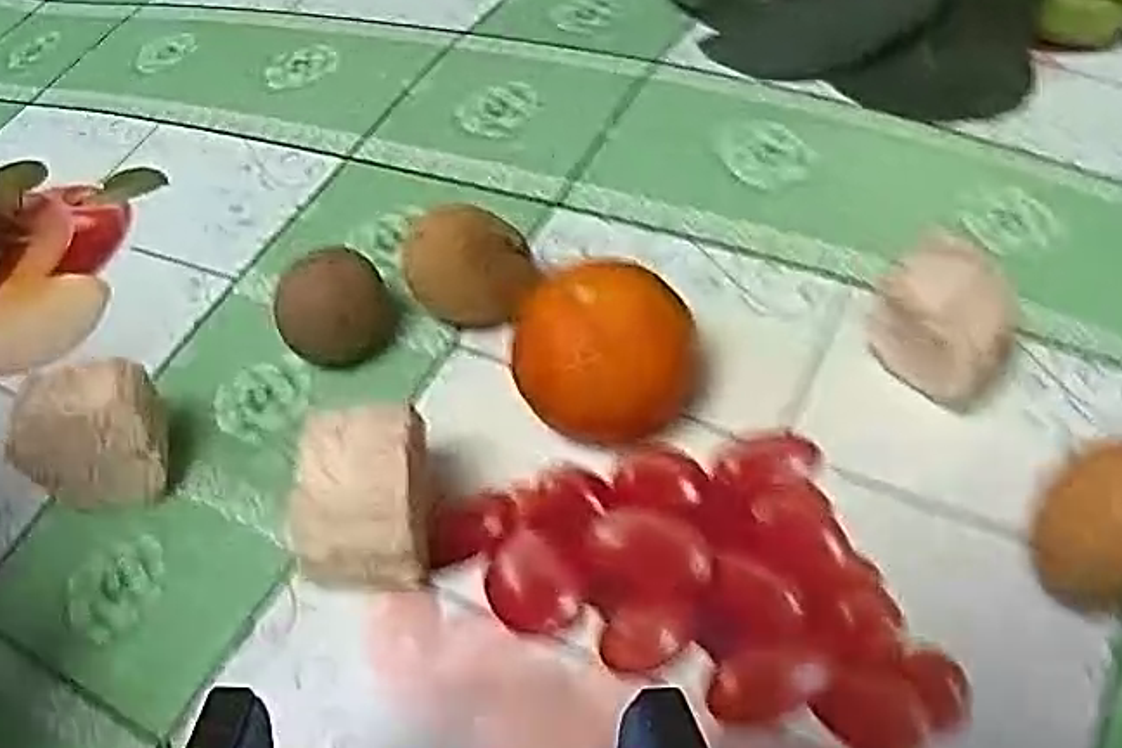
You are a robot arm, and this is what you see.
<question>Suppose the orange @ (606,341) gets packed so it sits right over the block @ (87,428). In the photo, does the orange @ (606,341) move right or left?</question>
<answer>left</answer>
<question>Suppose the right side of the image were blacked out. Would the block @ (87,428) be hidden?</question>
<answer>no</answer>
<question>If the gripper ignored the item closer to the image's bottom edge, which of the orange @ (606,341) or the tan round fruit @ (1115,515) would it pick?</question>
<answer>the orange</answer>
<question>A person stands in front of the camera, facing it. Which of their hands, right or left, is farther from the tan round fruit @ (1115,515)?</question>
<answer>right</answer>
<question>Rotate the picture 270 degrees clockwise. Does the tan round fruit @ (1115,515) end up above or below the orange @ (606,341)?</question>
<answer>above</answer>
